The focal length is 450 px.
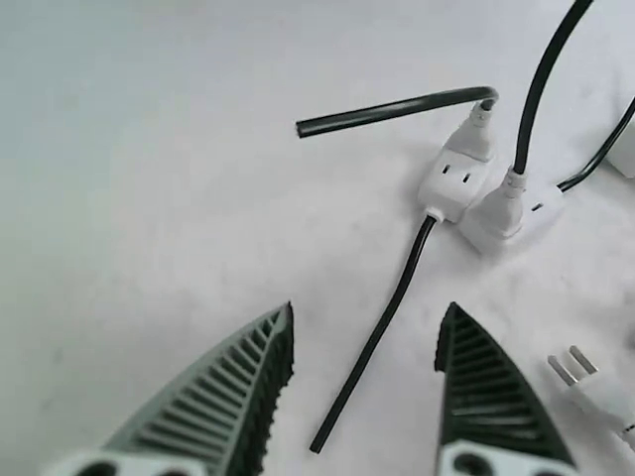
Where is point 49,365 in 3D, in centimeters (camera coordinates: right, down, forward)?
(-13.6, 6.4, 22.7)

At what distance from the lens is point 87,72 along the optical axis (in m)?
0.352

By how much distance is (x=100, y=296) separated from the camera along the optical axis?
24.7 cm

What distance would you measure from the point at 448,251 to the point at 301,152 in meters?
0.116

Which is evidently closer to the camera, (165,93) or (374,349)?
(374,349)

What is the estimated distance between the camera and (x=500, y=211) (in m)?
0.224

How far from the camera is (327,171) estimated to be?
0.287 metres

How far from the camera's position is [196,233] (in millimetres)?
266

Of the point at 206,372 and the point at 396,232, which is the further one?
the point at 396,232

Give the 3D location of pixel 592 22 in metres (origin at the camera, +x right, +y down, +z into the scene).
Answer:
(0.221, -0.174, 0.359)

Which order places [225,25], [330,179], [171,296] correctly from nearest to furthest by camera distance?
[171,296] → [330,179] → [225,25]

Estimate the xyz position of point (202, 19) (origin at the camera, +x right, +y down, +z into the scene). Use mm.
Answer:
(-98, -188, 386)

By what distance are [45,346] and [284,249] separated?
5.26 inches

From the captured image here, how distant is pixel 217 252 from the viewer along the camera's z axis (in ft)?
0.847

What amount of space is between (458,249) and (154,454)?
0.208 m

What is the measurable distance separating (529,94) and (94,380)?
235mm

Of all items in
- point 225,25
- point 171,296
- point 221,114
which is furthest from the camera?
point 225,25

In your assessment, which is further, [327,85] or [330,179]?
[327,85]

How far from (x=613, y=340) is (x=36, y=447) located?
27.9 cm

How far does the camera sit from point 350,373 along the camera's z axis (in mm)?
217

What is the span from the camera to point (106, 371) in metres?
0.224

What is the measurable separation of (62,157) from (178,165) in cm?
8.2

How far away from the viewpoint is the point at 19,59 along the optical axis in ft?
1.205
